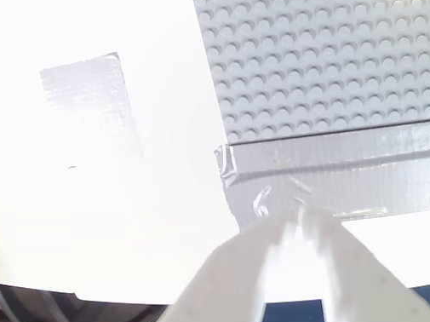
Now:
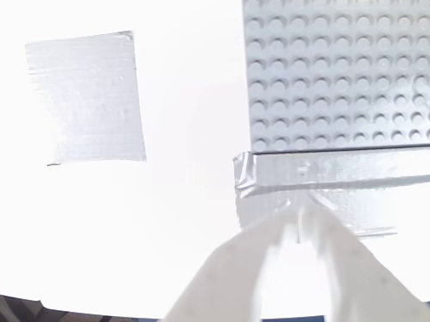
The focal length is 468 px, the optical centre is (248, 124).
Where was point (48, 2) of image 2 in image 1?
[51, 34]
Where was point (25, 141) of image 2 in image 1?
[48, 150]
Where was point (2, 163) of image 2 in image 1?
[32, 171]
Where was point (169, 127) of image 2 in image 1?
[158, 128]
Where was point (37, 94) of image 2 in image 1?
[53, 109]
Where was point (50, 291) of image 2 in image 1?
[84, 284]
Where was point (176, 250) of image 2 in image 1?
[181, 238]
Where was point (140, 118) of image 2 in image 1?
[134, 122]
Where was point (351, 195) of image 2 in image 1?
[325, 178]
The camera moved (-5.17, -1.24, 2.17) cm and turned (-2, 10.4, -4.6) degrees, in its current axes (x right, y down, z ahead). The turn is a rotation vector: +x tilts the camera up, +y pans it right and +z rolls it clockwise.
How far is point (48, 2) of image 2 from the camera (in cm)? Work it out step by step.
In image 1: (51, 34)
Lens distortion: too large to triangulate
Depth ≈ 17.4 cm
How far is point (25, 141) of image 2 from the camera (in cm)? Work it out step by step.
In image 1: (48, 150)
Lens distortion: too large to triangulate
Depth ≈ 20.1 cm
